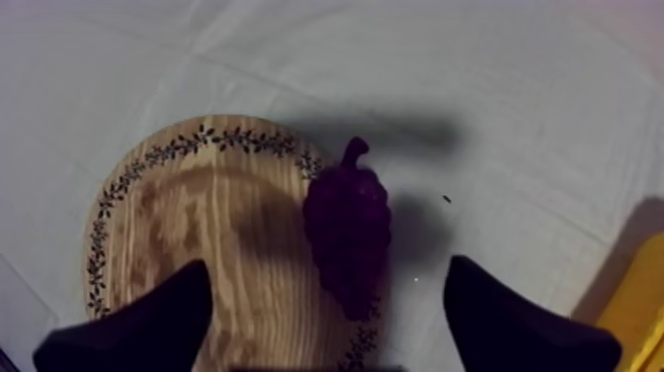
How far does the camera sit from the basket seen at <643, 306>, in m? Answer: 0.225 meters
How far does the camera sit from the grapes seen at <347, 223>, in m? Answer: 0.257 meters
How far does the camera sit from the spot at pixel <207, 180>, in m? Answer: 0.328 meters
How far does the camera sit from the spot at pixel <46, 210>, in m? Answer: 0.342 meters
